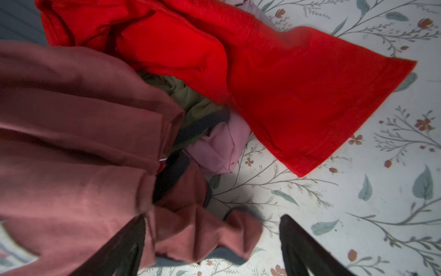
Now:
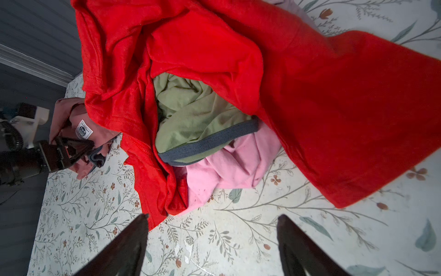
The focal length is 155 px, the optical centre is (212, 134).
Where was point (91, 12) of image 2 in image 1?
[57, 13]
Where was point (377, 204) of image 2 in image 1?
[330, 169]
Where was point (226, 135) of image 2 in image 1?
[200, 125]
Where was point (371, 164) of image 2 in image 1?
[322, 136]
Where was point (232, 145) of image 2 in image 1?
[208, 135]
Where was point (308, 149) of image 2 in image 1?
[273, 131]
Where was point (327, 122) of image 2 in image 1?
[287, 105]
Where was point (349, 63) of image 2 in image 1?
[301, 54]
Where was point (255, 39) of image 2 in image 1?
[217, 35]
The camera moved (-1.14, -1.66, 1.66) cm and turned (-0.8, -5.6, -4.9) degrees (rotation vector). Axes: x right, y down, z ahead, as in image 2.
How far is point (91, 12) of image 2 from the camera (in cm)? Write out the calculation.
In image 1: (57, 13)
Lens distortion: small, but non-square pixels can throw off triangulation
Depth by eye ≈ 16.3 cm
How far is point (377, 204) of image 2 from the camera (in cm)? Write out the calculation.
In image 1: (330, 169)
Lens distortion: small
With the camera's turn undone = (330, 169) rotated by (0.8, 5.6, 4.9) degrees = (352, 181)
Disparity in x = 352 - 377 = -25 px
Pixels from centre = 352 - 212 = 140 px
Depth = (focal length × move right - pixels from centre × move ahead) / disparity = (155 × (-1.14) - 140 × 1.66) / (-25) = (-176.7 - 232.4) / (-25) = -409.1 / (-25) = 16.4 cm
